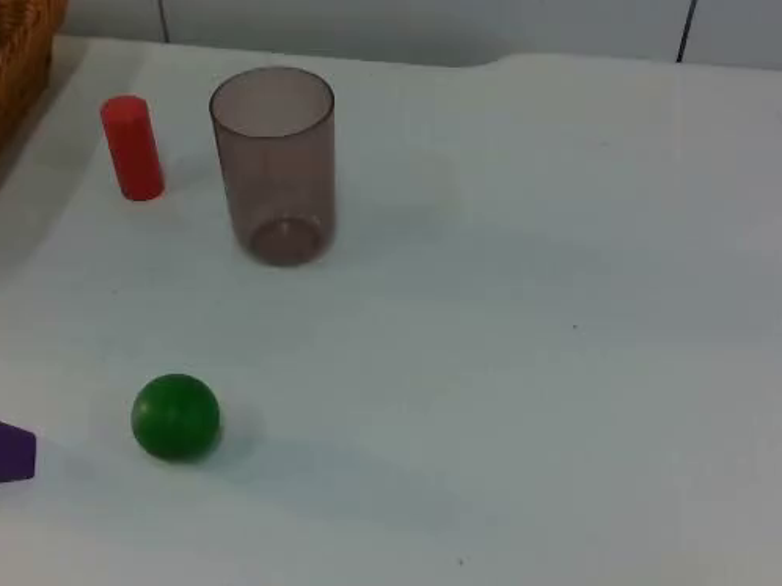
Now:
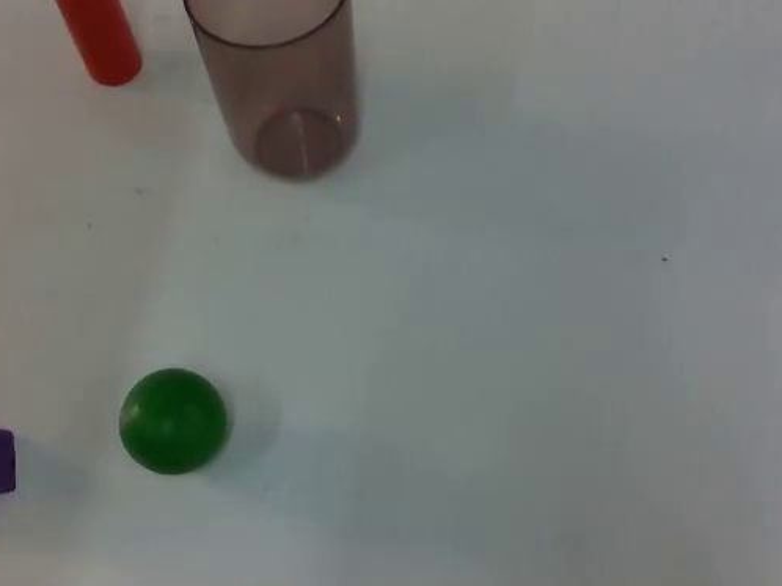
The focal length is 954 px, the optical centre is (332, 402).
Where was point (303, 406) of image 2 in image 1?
[284, 420]
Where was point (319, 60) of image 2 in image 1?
[308, 156]
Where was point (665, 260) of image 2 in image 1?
[577, 326]
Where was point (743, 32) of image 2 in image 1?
[634, 181]
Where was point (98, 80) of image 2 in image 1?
[128, 196]
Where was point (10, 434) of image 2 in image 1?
[33, 435]
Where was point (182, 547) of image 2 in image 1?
[175, 522]
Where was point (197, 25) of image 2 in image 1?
[216, 123]
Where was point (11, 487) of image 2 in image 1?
[31, 475]
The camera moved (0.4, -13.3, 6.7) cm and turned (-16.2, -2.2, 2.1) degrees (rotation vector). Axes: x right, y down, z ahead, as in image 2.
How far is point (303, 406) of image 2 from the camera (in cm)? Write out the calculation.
Match in image 1: (284, 420)
Lens distortion: small
Without the rotation = (284, 420) rotated by (16.2, 2.2, -2.1) degrees = (315, 146)
Shift in y = 146 − 406 = -260 px
Pixels from centre = 146 − 402 = -256 px
Depth = (focal length × move down − pixels from centre × move ahead) / shift = (954 × (-13.3) − (-256) × 6.7) / (-260) = (-12688.2 − (-1715.2)) / (-260) = -10973 / (-260) = 42.2 cm
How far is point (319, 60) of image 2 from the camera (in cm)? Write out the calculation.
Match in image 1: (308, 156)
Lens distortion: small
Without the rotation = (308, 156) rotated by (16.2, 2.2, -2.1) degrees = (329, -163)
Shift in y = -163 − 60 = -223 px
Pixels from centre = -163 − 402 = -565 px
Depth = (focal length × move down − pixels from centre × move ahead) / shift = (954 × (-13.3) − (-565) × 6.7) / (-223) = (-12688.2 − (-3785.5)) / (-223) = -8902.7 / (-223) = 39.9 cm
